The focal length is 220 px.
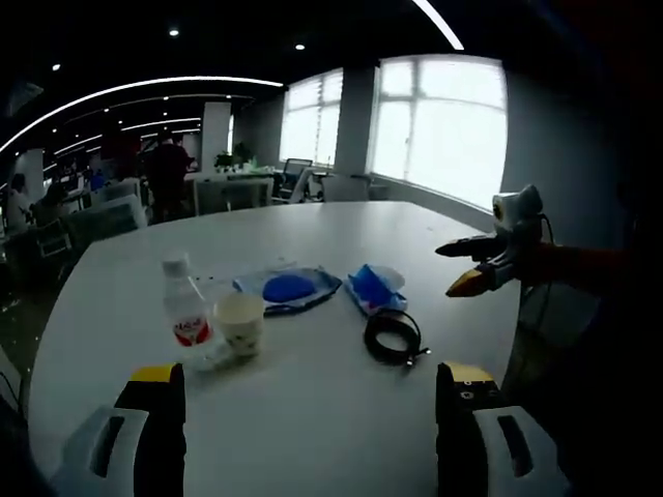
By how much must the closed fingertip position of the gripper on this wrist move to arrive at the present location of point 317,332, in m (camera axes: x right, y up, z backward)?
(0.000, -0.068, -0.244)

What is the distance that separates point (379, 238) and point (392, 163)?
2.211 meters

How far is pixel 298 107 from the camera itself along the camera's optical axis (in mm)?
3625

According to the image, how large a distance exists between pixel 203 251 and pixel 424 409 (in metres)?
0.665

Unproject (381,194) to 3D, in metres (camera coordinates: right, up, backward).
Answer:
(0.794, 0.883, -2.625)

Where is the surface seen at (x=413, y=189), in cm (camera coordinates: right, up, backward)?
(109.2, 85.1, -228.1)

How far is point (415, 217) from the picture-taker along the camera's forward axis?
113.1 centimetres

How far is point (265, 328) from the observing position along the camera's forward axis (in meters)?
0.366

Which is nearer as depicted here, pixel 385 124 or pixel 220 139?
pixel 385 124

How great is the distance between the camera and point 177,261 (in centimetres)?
20.4

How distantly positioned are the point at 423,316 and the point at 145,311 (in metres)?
0.587

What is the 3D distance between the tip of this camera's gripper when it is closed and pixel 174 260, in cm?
18.1

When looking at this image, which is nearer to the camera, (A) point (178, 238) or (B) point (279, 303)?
(B) point (279, 303)

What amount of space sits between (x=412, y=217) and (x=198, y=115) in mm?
5992

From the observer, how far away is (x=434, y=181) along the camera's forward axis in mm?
2083

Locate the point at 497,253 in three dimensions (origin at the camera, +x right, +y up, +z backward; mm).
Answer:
(287, 17, -269)

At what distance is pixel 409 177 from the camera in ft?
7.712

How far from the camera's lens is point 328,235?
2.500 ft

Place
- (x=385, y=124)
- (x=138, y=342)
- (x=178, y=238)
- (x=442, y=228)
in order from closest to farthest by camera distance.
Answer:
(x=138, y=342)
(x=178, y=238)
(x=442, y=228)
(x=385, y=124)

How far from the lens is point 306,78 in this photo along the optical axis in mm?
3257

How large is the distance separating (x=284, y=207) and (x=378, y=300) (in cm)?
76.4

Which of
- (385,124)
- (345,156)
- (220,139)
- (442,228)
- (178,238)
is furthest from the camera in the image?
(220,139)

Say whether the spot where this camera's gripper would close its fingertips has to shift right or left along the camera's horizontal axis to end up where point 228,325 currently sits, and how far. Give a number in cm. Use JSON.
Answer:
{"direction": "left", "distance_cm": 11.6}

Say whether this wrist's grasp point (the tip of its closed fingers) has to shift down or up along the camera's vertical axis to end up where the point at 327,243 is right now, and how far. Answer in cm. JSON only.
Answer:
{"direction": "up", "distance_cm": 11.4}

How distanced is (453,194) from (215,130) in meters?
5.210

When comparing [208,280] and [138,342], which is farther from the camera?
[208,280]

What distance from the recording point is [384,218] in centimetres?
101.4
